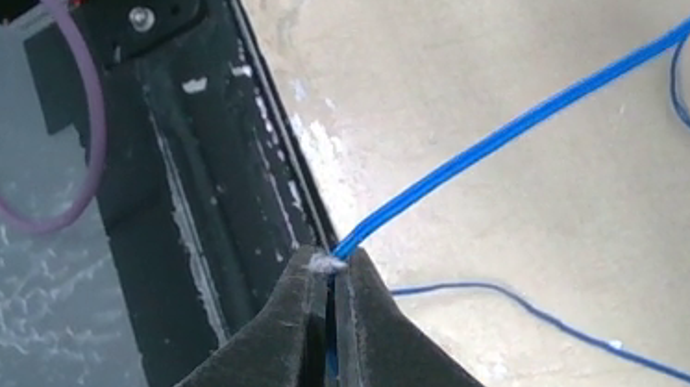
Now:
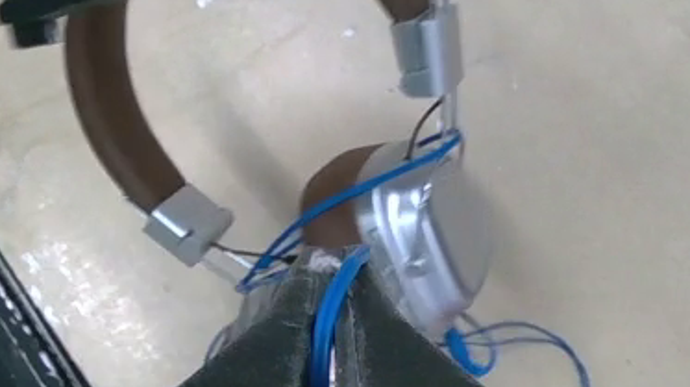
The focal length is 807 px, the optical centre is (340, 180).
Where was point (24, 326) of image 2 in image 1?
[279, 152]
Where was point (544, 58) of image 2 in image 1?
out of view
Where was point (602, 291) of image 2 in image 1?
out of view
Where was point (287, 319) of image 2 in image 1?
on the gripper
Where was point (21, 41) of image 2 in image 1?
moved
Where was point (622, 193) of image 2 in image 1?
out of view
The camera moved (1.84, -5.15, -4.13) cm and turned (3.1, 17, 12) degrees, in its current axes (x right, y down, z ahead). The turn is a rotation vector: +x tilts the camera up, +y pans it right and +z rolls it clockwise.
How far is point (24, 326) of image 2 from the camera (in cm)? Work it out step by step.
Same point in image 1: (279, 152)
Lens distortion: small
Without the rotation = (279, 152) rotated by (-3.1, -17, -12) degrees = (27, 236)
Shift in y = 236 - 326 = -90 px
Pixels from centre = 236 - 180 = 56 px
Depth = (focal length × move down - pixels from centre × move ahead) / shift = (807 × (-5.15) - 56 × (-4.13)) / (-90) = (-4156.05 - (-231.28)) / (-90) = -3924.77 / (-90) = 43.6 cm
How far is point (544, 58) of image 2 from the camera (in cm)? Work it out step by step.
Same point in image 1: out of view, so can't triangulate
Depth by eye ≈ 42.8 cm
